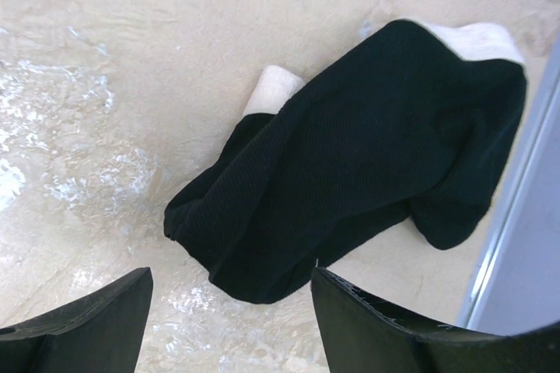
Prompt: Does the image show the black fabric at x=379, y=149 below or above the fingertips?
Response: above

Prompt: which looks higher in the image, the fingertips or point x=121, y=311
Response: the fingertips

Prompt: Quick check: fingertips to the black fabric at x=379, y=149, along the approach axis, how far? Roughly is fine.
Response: 3in

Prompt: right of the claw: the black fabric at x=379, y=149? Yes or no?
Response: yes

